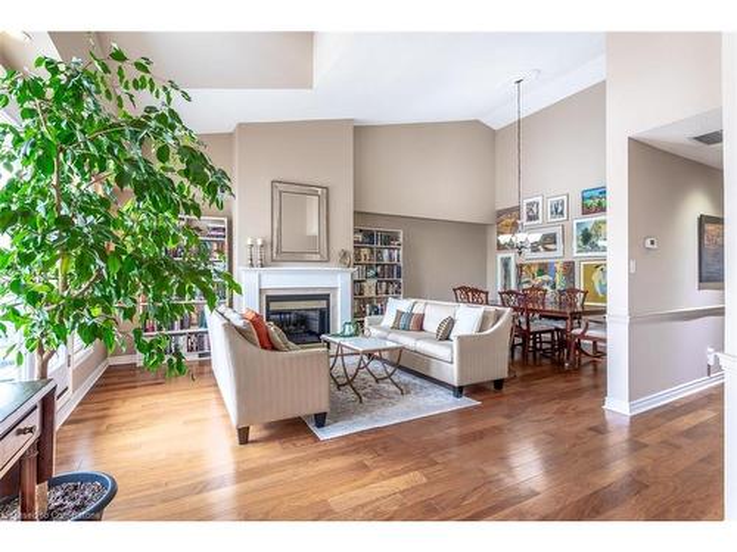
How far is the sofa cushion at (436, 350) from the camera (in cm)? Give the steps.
Opposite edges: (414, 347), (452, 352)
Physical span ≈ 38.1 cm
Span in the image = √((452 − 414)² + (352 − 347)²) = 38 px
Focal length ≈ 380 px
Distance = focal length × physical span ÷ span in the image = 380 × 38.1 ÷ 38 = 381.0 cm
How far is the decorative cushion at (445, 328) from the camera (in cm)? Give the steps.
Opposite edges: (449, 316), (440, 340)
Physical span ≈ 27.4 cm
Span in the image = √((449 − 440)² + (340 − 316)²) = 26 px
Distance = focal length × physical span ÷ span in the image = 380 × 27.4 ÷ 26 = 400.5 cm
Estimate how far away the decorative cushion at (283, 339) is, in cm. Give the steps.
Opposite edges: (266, 322), (295, 350)
Physical span ≈ 30.7 cm
Span in the image = √((295 − 266)² + (350 − 322)²) = 40 px
Distance = focal length × physical span ÷ span in the image = 380 × 30.7 ÷ 40 = 291.6 cm
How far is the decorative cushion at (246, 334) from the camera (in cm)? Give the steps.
Opposite edges: (236, 321), (260, 348)
Physical span ≈ 26.3 cm
Span in the image = √((260 − 236)² + (348 − 321)²) = 36 px
Distance = focal length × physical span ÷ span in the image = 380 × 26.3 ÷ 36 = 277.6 cm
